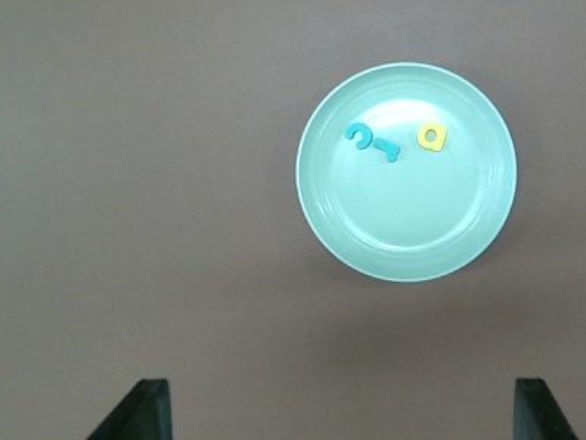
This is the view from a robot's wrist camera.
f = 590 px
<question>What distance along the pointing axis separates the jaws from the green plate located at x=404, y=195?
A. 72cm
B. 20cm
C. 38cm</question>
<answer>C.</answer>
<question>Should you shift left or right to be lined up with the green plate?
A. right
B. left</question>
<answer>A.</answer>
